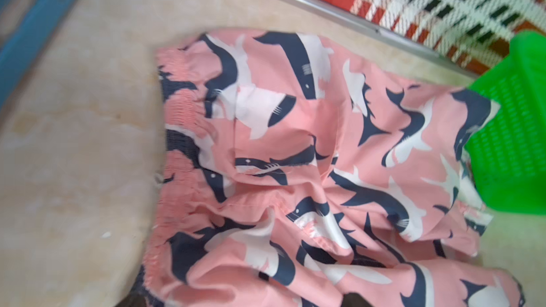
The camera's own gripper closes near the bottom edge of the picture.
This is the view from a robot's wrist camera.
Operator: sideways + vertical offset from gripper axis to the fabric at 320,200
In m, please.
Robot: right 0.077 meters, down 0.024 meters
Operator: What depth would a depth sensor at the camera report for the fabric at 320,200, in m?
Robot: around 0.214 meters
